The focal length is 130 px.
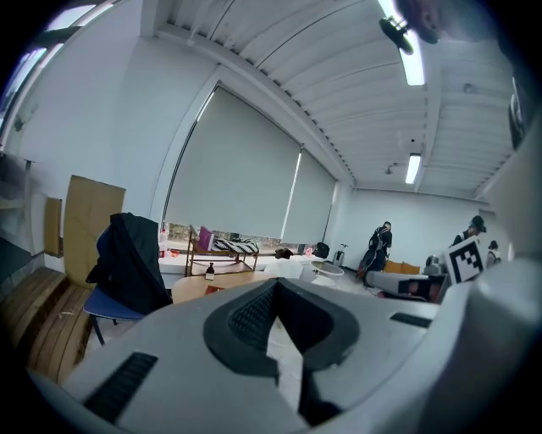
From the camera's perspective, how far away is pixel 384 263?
2.507 metres

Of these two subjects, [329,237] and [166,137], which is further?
[329,237]

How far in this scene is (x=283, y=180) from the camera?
2086 mm

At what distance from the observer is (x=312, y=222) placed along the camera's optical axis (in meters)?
2.849

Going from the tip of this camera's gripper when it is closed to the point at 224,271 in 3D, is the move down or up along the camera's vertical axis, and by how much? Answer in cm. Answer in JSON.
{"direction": "down", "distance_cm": 49.9}

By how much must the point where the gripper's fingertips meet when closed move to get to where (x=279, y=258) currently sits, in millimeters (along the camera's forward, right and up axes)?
(2023, 91, -689)

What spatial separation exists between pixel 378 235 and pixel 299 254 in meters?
1.926

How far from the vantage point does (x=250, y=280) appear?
1089 millimetres

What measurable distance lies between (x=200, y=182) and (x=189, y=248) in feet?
2.372

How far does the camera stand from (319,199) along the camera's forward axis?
2.936 m

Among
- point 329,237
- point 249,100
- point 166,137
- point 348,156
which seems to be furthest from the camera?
point 329,237

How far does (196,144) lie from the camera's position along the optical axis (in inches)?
47.06

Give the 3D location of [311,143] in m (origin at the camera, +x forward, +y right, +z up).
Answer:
(2.195, 0.721, 1.378)

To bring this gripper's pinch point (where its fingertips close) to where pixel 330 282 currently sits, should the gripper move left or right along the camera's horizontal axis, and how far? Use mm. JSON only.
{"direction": "right", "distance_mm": 994}

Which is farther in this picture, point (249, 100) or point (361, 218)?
point (361, 218)

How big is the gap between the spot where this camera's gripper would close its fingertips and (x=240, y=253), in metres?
1.140

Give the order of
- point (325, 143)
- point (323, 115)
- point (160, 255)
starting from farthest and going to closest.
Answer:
point (325, 143)
point (323, 115)
point (160, 255)

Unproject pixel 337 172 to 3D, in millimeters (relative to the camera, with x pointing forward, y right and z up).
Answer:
(3082, 1696, 1151)

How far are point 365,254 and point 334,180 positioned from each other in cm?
213.0

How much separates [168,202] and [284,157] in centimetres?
180.6

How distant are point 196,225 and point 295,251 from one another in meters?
2.127

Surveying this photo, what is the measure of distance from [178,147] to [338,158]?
3103 millimetres

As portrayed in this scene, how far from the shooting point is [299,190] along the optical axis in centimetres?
238.1

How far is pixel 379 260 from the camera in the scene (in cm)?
233.4

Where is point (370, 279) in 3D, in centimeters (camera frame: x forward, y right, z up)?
(15.6, 14.9, -9.7)

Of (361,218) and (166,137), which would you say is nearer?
(166,137)

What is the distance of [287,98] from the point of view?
151.4cm
